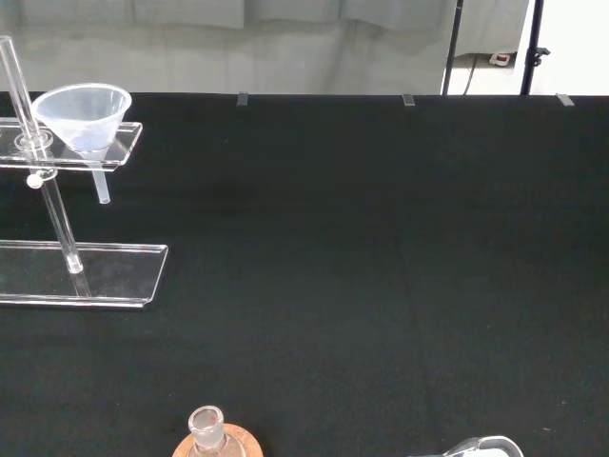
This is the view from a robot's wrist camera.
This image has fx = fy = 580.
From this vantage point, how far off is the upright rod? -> 55.2 cm
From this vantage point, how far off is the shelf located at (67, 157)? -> 55.6 cm
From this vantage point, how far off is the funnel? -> 57.7 cm
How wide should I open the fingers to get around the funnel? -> 7.9 cm
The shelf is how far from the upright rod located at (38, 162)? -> 2.6 cm
